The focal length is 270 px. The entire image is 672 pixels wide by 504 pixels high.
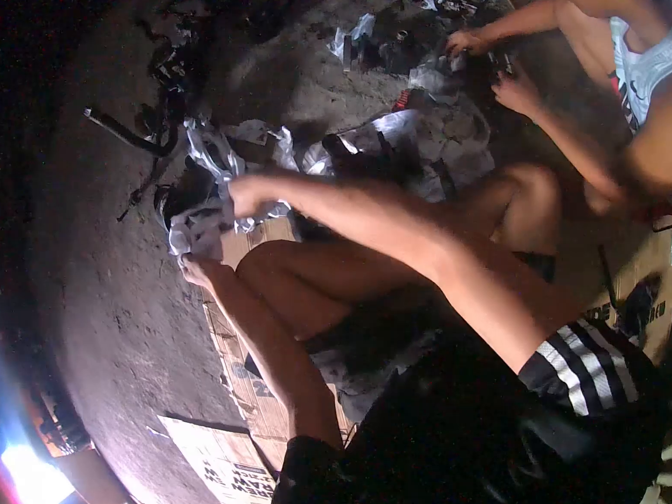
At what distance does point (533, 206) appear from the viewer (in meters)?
0.384

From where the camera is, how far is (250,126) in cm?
66.3

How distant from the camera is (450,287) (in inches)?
8.80

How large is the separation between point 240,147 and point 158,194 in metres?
0.305

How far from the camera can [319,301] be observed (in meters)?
0.452

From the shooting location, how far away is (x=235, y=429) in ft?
2.453

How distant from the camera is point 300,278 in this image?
454 mm

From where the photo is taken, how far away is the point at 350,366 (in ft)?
1.493

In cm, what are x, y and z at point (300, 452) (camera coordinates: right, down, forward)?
(-5.2, 25.7, 26.7)

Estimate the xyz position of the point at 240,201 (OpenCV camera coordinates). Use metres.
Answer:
(-0.139, -0.074, 0.362)

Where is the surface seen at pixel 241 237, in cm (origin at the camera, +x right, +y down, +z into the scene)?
(-25.2, -4.0, 67.3)

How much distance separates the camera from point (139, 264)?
78.3cm

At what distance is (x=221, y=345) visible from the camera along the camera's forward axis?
2.336ft
